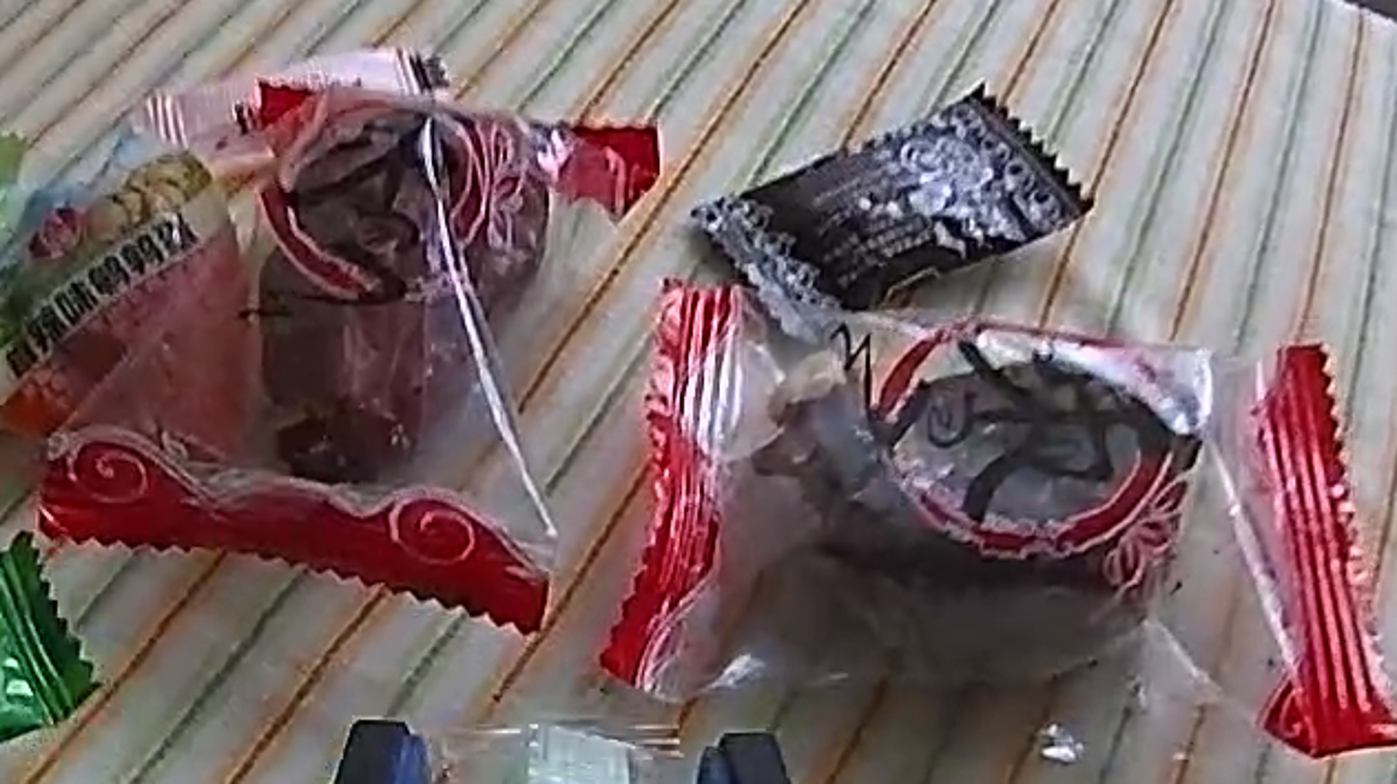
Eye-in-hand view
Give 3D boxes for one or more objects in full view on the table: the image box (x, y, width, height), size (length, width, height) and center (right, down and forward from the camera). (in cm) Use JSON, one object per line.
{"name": "red clear snack package", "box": [38, 84, 620, 547], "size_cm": [6.7, 5.7, 3.4], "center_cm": [-3.8, -0.9, 15.1]}

